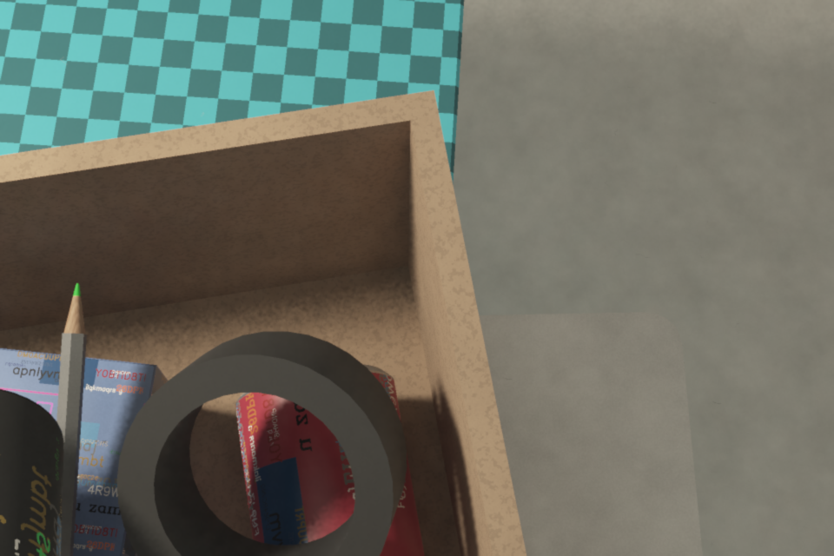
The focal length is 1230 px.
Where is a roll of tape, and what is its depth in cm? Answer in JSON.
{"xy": [287, 373], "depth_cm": 44.8}
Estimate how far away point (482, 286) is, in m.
1.27
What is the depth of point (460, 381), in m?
0.44
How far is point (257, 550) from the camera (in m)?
0.50
